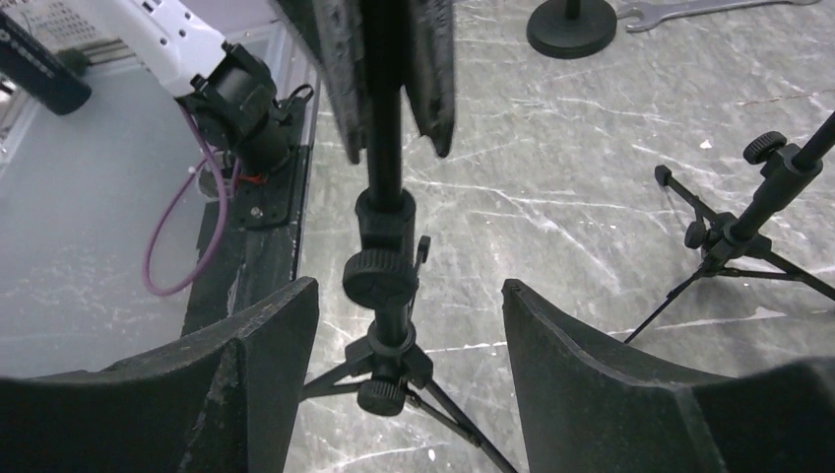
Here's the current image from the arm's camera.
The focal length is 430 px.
Robot, how far are your fingertips from the tripod stand @ (732, 240)?
A) 17.6 cm B) 27.7 cm
B
